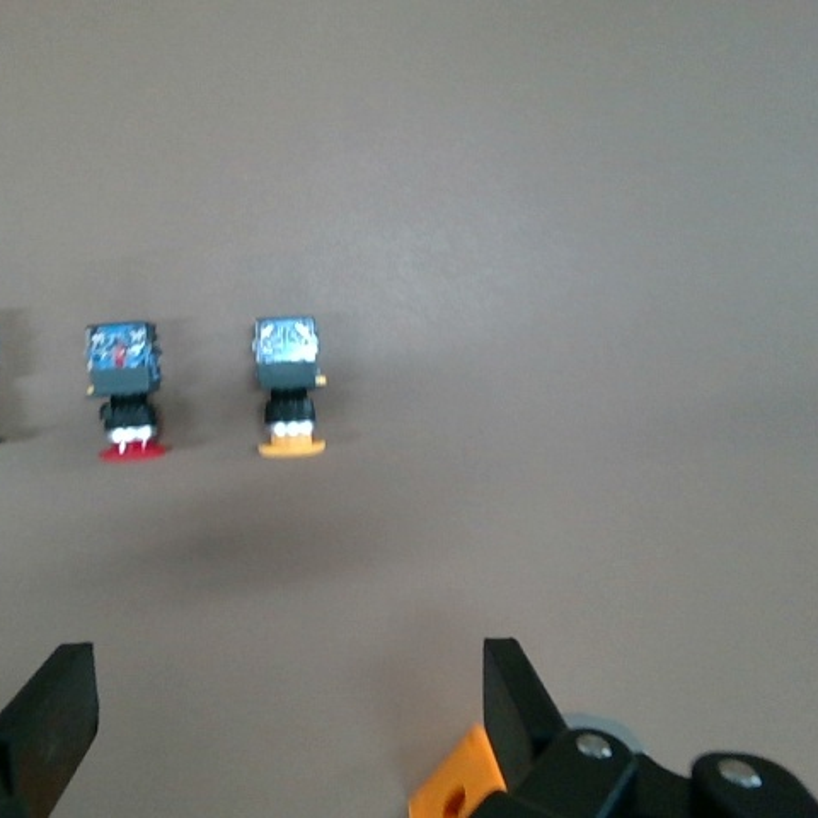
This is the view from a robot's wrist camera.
Do the fingers need to come up or go down in the wrist cam's view to aim at the orange block located at (467, 776)?
Answer: down
If the gripper were to line up with the orange block located at (467, 776), would it shift left or right?
Answer: right
